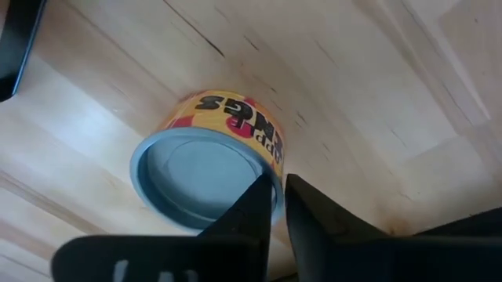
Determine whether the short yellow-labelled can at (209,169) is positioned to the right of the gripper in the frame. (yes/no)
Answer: no
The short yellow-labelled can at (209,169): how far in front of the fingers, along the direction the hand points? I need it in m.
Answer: Something like 0.007 m.
